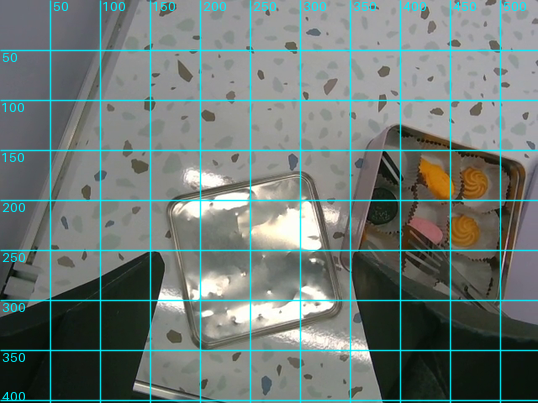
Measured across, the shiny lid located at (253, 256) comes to 18.7 cm.
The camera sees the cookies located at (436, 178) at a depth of 40.5 cm.
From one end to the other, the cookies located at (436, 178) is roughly 5.8 cm.
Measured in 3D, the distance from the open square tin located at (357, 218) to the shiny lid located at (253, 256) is 13.3 cm.
